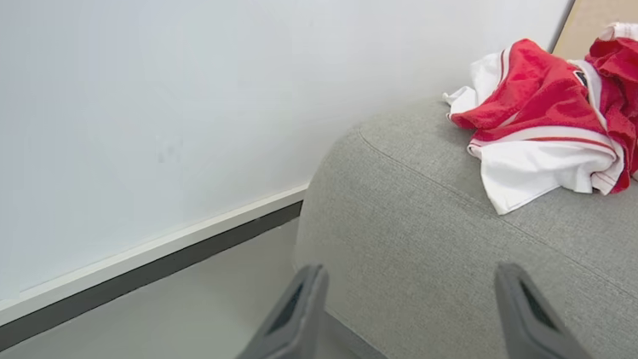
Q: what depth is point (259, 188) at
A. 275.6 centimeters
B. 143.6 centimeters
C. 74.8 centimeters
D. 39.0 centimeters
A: C.
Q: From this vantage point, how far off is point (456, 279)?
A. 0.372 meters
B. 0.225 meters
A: A.
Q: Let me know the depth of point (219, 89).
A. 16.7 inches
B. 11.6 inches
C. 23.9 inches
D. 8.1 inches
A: C.
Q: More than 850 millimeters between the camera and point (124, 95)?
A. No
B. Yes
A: A.
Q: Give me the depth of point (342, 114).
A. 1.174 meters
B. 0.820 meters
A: B.
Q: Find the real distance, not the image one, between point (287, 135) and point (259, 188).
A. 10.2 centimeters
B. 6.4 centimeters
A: A.
